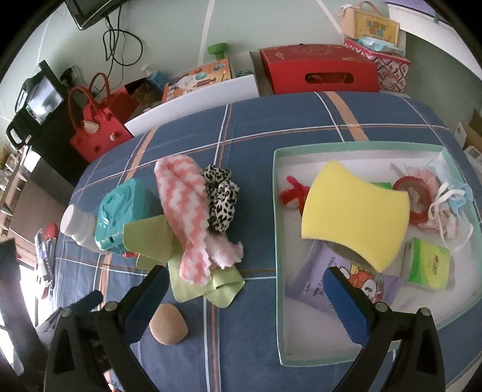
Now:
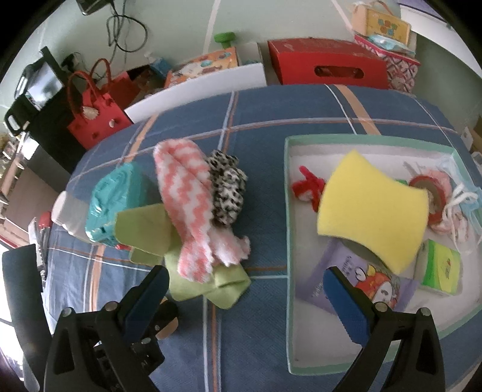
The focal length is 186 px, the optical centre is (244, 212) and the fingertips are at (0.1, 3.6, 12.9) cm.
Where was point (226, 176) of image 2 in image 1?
[219, 189]
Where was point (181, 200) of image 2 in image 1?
[181, 211]
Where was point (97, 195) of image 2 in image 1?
[105, 208]
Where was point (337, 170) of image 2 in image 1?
[317, 179]
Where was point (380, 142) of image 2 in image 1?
[366, 147]
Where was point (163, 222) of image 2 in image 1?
[165, 232]
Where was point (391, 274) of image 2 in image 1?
[374, 272]
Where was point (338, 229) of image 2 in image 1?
[320, 232]
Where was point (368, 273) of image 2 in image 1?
[351, 271]
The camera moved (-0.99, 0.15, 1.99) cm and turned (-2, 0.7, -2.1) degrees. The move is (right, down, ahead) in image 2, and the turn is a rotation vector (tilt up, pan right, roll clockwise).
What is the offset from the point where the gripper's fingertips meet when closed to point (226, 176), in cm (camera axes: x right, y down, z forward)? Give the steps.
Match in image 1: (219, 189)
Lens distortion: small
With the camera's turn undone = (219, 189) rotated by (2, -0.7, 2.1) degrees = (218, 181)
Disparity in x = 218 - 226 = -8 px, too small to triangulate
Estimated depth ~ 17.1 cm
Right of the camera = (x - centre x) * depth / focal length = (226 - 244) * 17.1 / 186 = -1.7 cm
Down from the camera = (y - centre y) * depth / focal length = (176 - 212) * 17.1 / 186 = -3.3 cm
Offset = (right, down, depth) - fingertips = (-1.7, -3.3, 17.1) - (0.1, 3.6, 12.9) = (-1.8, -6.9, 4.2) cm
Would closing now pinch that exact spot? no
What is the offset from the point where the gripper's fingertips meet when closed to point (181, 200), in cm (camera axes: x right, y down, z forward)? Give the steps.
Match in image 1: (181, 211)
Lens distortion: small
With the camera's turn undone = (181, 211) rotated by (2, -0.7, 2.1) degrees = (179, 202)
Disparity in x = 179 - 181 = -2 px, too small to triangulate
Estimated depth ~ 15.2 cm
Right of the camera ~ -5.3 cm
Down from the camera ~ -1.1 cm
Offset = (right, down, depth) - fingertips = (-5.3, -1.1, 15.2) - (0.1, 3.6, 12.9) = (-5.4, -4.7, 2.3) cm
Would closing now pinch that exact spot? no
